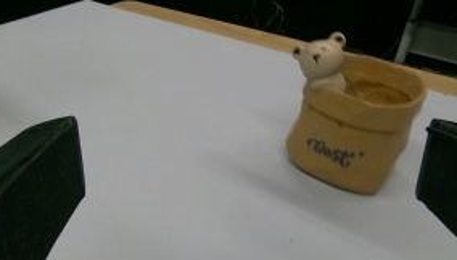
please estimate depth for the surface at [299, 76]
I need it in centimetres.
40.7 centimetres.
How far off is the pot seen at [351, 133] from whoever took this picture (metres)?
0.227 metres.
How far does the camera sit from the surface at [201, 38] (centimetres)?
49.8 centimetres.
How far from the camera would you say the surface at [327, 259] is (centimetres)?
21.3 centimetres.
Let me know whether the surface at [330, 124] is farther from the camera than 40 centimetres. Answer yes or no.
No.
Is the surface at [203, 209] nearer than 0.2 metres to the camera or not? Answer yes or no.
No.
